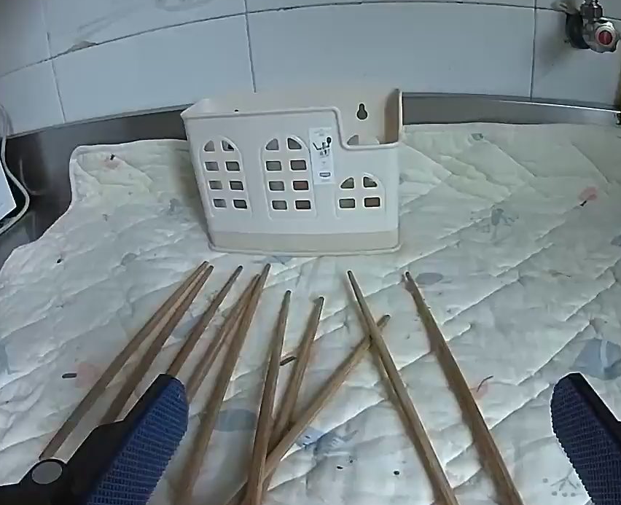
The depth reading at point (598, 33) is 33.2 centimeters.
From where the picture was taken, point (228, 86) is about 53.3 centimeters away.
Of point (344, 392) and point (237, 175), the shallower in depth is point (344, 392).
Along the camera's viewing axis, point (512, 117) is 45.1 centimeters out.
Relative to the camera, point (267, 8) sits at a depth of 46.8 centimeters.
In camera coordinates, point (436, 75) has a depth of 47.1 centimeters.
